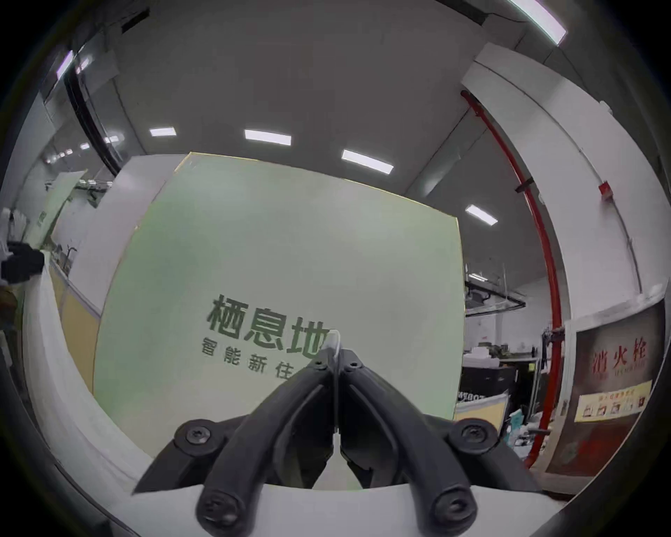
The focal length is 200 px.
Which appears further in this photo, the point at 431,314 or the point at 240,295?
the point at 431,314

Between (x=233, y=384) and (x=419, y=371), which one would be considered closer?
(x=233, y=384)

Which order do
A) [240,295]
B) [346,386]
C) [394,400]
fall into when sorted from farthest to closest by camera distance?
[240,295] > [346,386] > [394,400]

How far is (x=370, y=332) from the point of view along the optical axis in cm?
49.5

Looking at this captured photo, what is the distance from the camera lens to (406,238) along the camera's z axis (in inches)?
25.70

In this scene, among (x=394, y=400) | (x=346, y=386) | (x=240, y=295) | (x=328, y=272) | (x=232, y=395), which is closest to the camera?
(x=394, y=400)

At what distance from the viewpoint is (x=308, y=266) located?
0.53 metres

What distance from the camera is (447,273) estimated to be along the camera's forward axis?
63.7 cm

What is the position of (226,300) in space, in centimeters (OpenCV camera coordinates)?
(-26.5, 7.8, 43.5)

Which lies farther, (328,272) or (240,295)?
(328,272)

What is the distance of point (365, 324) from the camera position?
500mm

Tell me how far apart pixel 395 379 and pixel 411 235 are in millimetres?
472

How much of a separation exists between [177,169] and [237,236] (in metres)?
0.44

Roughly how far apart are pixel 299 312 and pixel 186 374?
0.33 m

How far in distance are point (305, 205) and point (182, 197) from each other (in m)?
0.43

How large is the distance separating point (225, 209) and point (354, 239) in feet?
1.34

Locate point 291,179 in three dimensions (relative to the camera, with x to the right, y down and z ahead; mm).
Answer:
(-153, -312, 635)

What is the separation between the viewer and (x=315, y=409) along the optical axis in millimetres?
72

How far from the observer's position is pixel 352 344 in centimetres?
47.2

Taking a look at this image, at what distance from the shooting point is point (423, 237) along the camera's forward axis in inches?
26.58

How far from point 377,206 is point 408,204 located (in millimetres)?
146

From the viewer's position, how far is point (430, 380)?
1.549ft

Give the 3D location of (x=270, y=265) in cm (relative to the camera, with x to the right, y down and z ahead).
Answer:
(-17.0, -1.0, 50.1)
